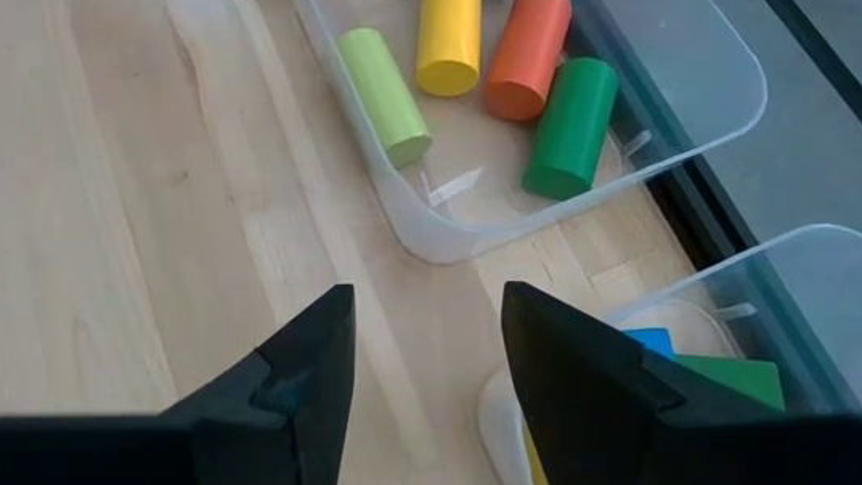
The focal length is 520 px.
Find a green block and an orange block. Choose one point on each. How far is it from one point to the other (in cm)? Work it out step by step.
Green block: pixel (748, 376), depth ≈ 21.5 cm
Orange block: pixel (527, 57), depth ≈ 24.4 cm
Gap in the image plane ≈ 16.6 cm
Depth gap = 24.4 − 21.5 = 2.9 cm
Total distance = √(gap in the image plane² + depth gap²) = √(16.6² + 2.9²) = 16.9 cm
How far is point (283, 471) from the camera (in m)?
0.06
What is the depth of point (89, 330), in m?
0.23
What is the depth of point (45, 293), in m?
0.23
